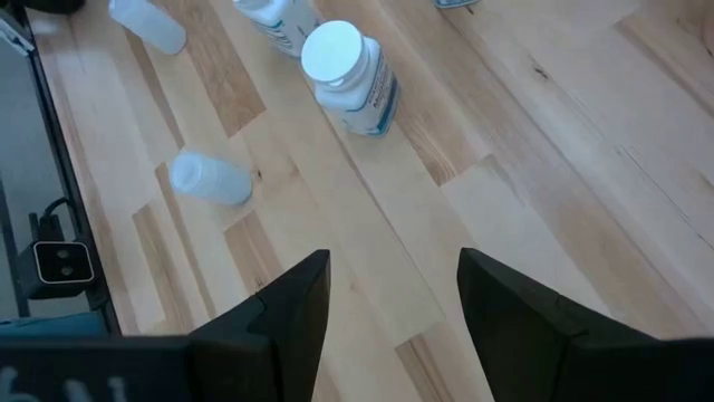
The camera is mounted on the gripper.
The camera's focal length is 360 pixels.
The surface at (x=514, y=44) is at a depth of 0.262 m.
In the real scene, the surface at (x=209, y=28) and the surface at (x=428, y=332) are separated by 0.355 m, point to point.
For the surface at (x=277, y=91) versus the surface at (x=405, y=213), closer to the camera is the surface at (x=405, y=213).
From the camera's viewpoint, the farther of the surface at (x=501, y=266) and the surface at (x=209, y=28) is the surface at (x=209, y=28).
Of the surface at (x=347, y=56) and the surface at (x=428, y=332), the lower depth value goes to the surface at (x=347, y=56).
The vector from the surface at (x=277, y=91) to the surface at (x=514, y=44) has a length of 0.198 m.
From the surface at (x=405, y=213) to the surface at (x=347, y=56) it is 0.117 m.
